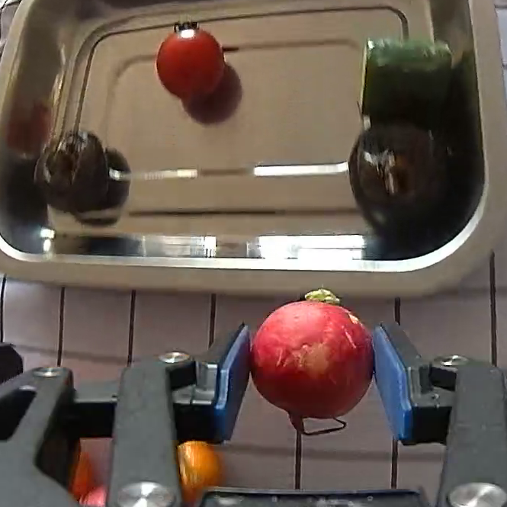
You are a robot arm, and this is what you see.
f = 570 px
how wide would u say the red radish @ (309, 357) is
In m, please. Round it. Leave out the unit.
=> 0.03
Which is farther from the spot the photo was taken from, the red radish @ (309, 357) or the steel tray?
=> steel tray
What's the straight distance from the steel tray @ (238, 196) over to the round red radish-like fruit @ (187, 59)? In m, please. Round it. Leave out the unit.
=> 0.07
